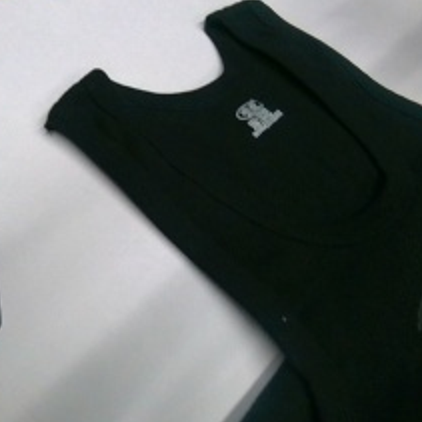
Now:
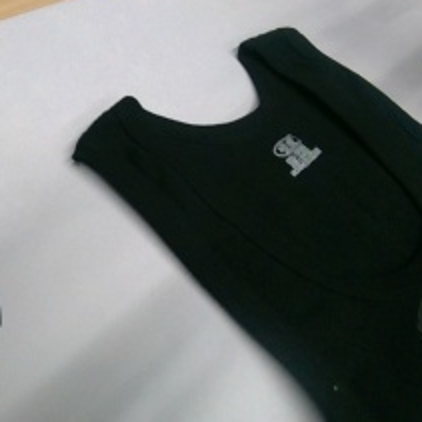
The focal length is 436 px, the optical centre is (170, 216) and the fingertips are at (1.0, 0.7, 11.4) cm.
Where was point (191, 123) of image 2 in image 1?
[157, 92]
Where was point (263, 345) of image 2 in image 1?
[225, 290]
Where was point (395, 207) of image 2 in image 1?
[351, 161]
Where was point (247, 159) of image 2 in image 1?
[210, 123]
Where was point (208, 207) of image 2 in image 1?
[172, 167]
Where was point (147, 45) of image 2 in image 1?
[116, 21]
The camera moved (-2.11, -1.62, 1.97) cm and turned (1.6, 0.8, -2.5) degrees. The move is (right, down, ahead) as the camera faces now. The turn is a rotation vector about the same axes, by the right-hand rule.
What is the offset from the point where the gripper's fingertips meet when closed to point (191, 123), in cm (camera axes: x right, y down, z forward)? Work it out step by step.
Same point in image 1: (157, 92)
Lens distortion: small
With the camera's turn undone = (157, 92) rotated by (-1.6, -0.8, 2.5) degrees = (156, 104)
Shift in x = 156 - 191 = -35 px
Pixels from centre = 156 - 170 = -14 px
Depth = (focal length * move right - pixels from centre * move ahead) / shift = (436 * (-2.11) - (-14) * 1.97) / (-35) = (-919.96 - (-27.58)) / (-35) = -892.38 / (-35) = 25.5 cm
Right of the camera = (x - centre x) * depth / focal length = (191 - 170) * 25.5 / 436 = 1.2 cm
Down from the camera = (y - centre y) * depth / focal length = (123 - 216) * 25.5 / 436 = -5.4 cm
From the fingertips = (right, down, depth) - fingertips = (1.2, -5.4, 25.5) - (1.0, 0.7, 11.4) = (0.2, -6.1, 14.1) cm
Would the fingertips close on that exact spot? no
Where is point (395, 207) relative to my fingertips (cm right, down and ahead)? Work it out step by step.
Same point in image 1: (351, 161)
Lens distortion: small
With the camera's turn undone = (351, 161) rotated by (-1.6, -0.8, 2.5) degrees = (345, 181)
Shift in x = 345 - 395 = -50 px
Pixels from centre = 345 - 170 = 175 px
Depth = (focal length * move right - pixels from centre * move ahead) / shift = (436 * (-2.11) - 175 * 1.97) / (-50) = (-919.96 - 344.75) / (-50) = -1264.71 / (-50) = 25.3 cm
Right of the camera = (x - centre x) * depth / focal length = (395 - 170) * 25.3 / 436 = 13.1 cm
Down from the camera = (y - centre y) * depth / focal length = (207 - 216) * 25.3 / 436 = -0.5 cm
From the fingertips = (right, down, depth) - fingertips = (13.1, -0.5, 25.3) - (1.0, 0.7, 11.4) = (12.1, -1.2, 13.9) cm
Would the fingertips close on that exact spot? no
